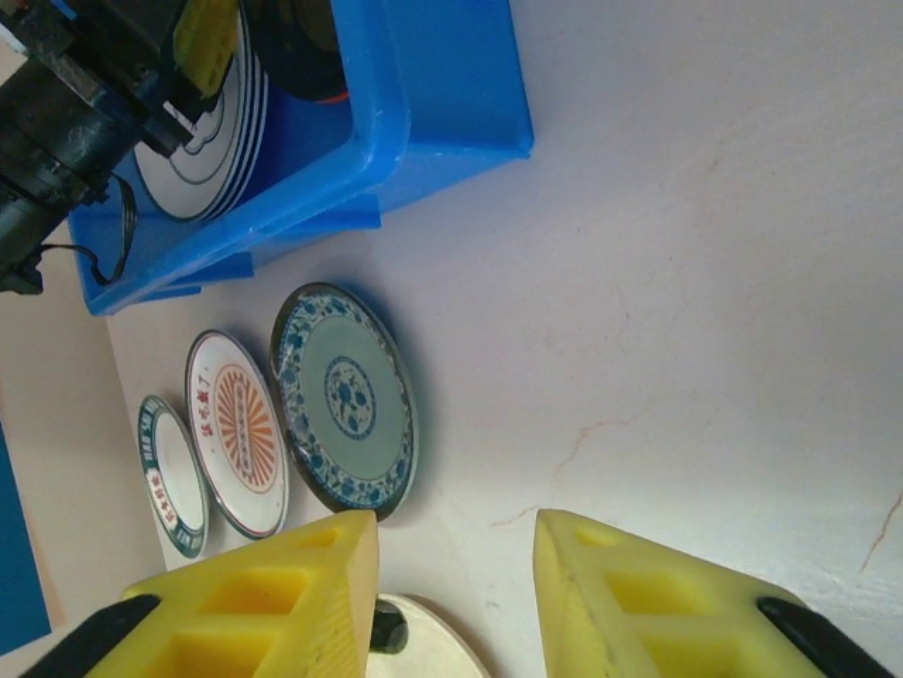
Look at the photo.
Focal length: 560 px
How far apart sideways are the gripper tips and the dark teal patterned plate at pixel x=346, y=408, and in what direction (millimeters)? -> left: 69
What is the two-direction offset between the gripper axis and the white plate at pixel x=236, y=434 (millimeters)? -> left: 190 / down: 218
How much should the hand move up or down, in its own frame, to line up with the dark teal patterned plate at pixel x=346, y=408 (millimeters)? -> down: 128
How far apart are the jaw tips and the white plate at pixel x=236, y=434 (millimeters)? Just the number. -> 433
